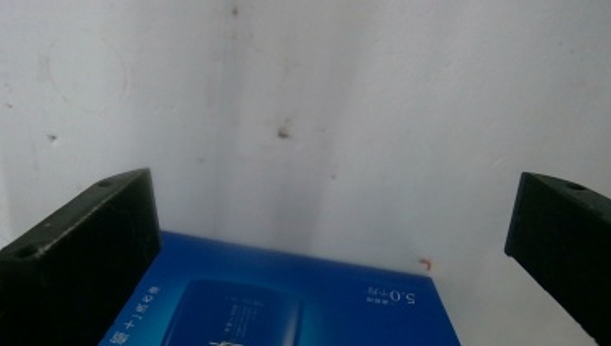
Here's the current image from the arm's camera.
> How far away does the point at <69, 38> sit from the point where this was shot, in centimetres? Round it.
21 centimeters
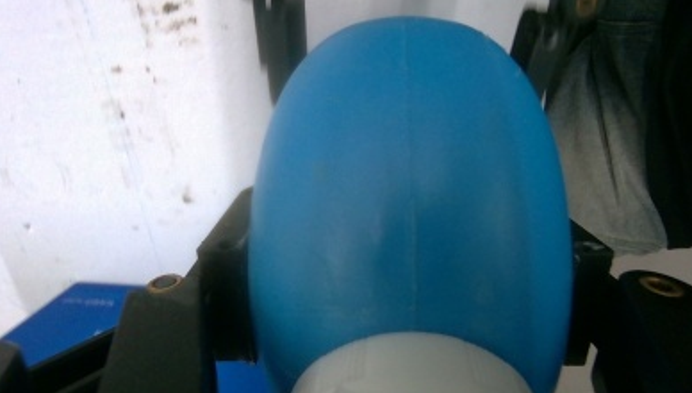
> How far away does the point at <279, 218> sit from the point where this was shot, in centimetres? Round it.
7 centimeters
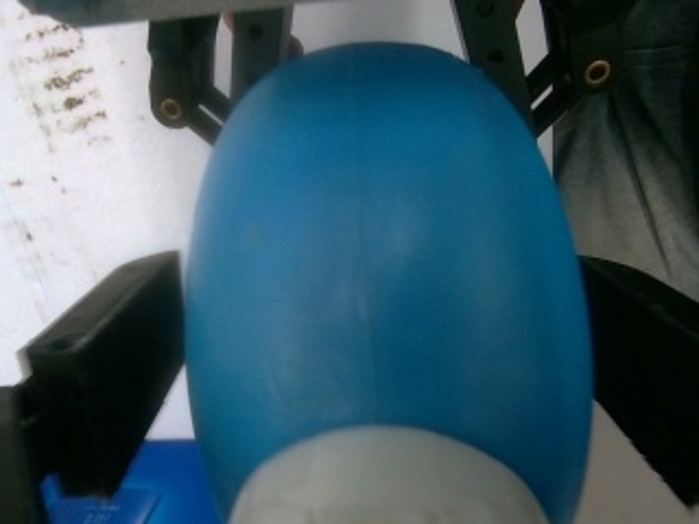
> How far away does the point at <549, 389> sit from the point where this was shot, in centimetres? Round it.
6 centimeters
